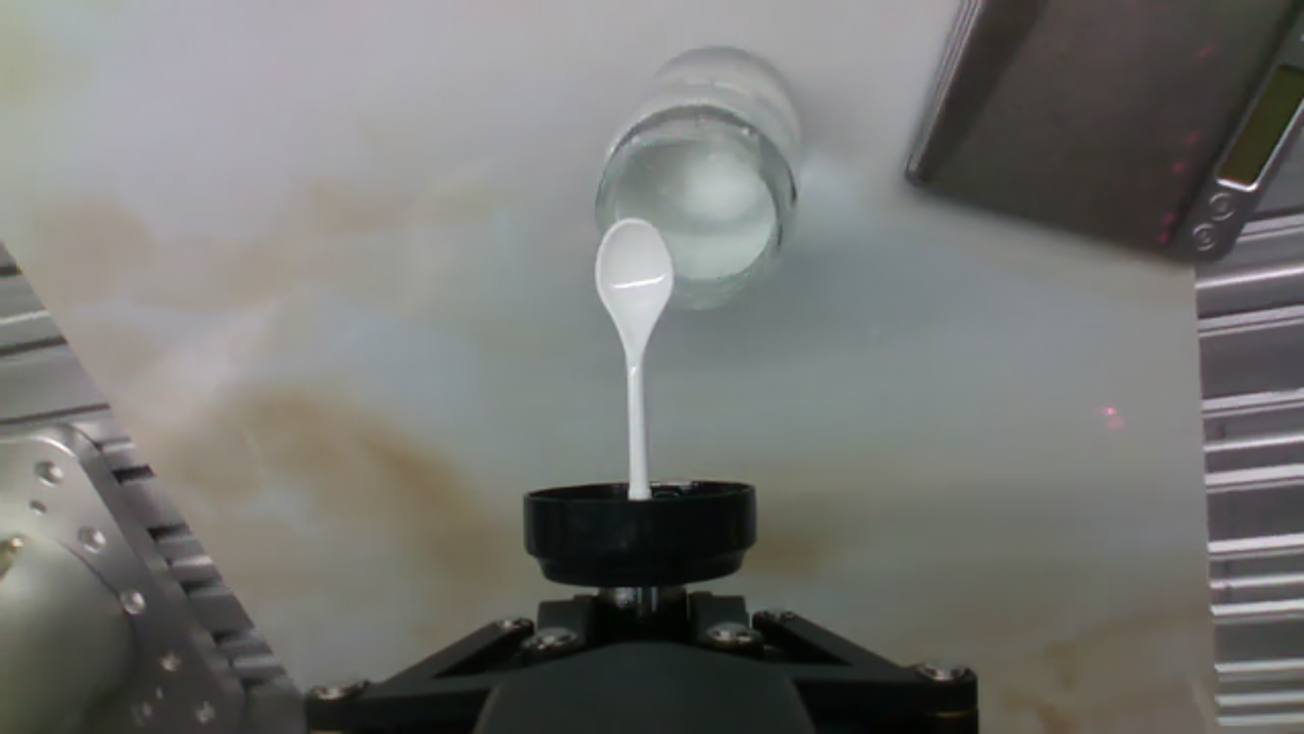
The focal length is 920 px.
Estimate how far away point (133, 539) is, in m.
0.512
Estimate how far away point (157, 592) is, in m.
0.527
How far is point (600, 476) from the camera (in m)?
0.454
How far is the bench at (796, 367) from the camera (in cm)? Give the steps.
Actual size ~ 51.8 cm
Opposite edges: (86, 367), (1197, 367)
Apparent size = 1197 - 86 = 1111 px
Depth = focal length * actual size / apparent size = 920 * 51.8 / 1111 = 42.9 cm
